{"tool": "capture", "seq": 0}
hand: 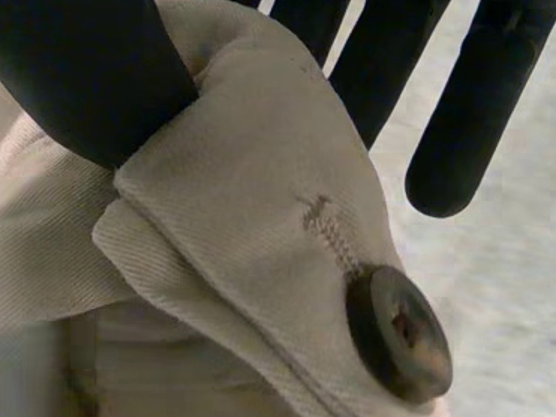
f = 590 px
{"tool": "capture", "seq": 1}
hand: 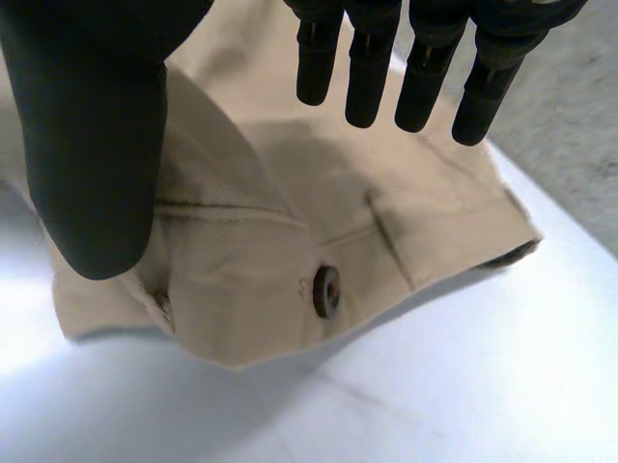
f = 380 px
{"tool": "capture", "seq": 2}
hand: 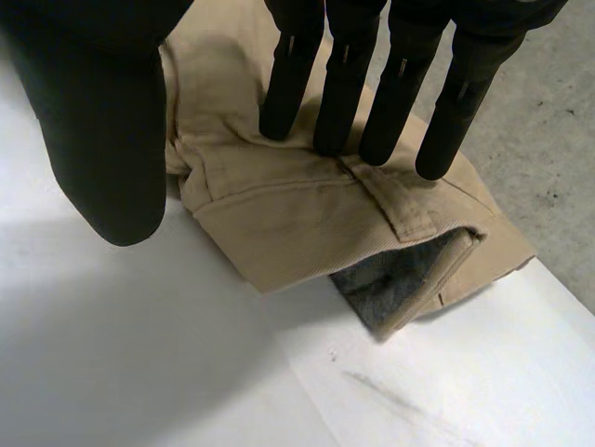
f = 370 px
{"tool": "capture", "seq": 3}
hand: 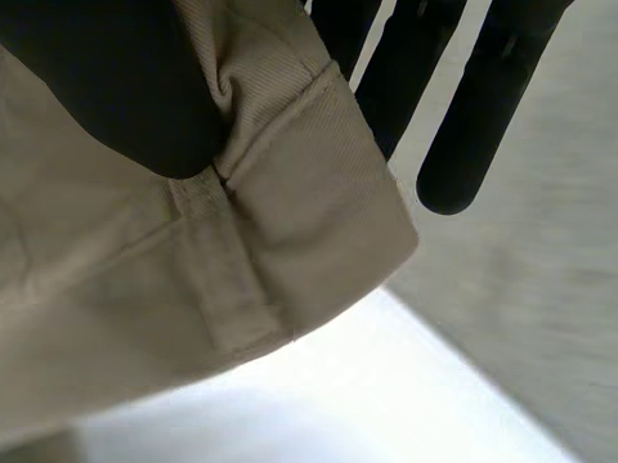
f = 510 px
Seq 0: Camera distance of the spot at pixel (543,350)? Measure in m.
Roughly 0.661 meters.
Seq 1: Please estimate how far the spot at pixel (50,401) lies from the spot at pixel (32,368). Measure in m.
Roughly 0.013 meters.
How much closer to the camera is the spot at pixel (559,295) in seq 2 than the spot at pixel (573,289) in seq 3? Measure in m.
0.081 meters.
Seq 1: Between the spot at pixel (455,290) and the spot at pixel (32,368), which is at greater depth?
The spot at pixel (455,290).
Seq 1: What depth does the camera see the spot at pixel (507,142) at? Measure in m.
Roughly 0.565 meters.
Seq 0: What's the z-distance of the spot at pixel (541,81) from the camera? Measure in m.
Roughly 0.679 meters.
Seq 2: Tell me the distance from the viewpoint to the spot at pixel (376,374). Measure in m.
Roughly 0.166 meters.
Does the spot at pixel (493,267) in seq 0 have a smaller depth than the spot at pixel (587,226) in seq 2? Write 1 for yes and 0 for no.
0
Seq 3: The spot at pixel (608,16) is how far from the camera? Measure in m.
Roughly 0.502 meters.
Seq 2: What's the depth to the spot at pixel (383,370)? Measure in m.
Roughly 0.171 meters.
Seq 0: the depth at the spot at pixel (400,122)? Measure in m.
Roughly 0.774 meters.
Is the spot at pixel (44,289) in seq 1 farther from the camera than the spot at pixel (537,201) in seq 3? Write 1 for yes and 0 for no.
0
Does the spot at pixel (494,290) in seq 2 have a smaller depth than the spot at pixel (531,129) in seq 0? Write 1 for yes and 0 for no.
1
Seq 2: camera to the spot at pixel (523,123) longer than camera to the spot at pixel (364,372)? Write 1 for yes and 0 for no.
1
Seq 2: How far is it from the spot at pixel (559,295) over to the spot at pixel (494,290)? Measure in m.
Roughly 0.193 meters.
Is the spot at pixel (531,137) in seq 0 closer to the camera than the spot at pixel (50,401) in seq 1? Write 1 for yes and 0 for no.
0
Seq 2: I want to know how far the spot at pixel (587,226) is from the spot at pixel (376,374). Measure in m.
Roughly 0.509 meters.
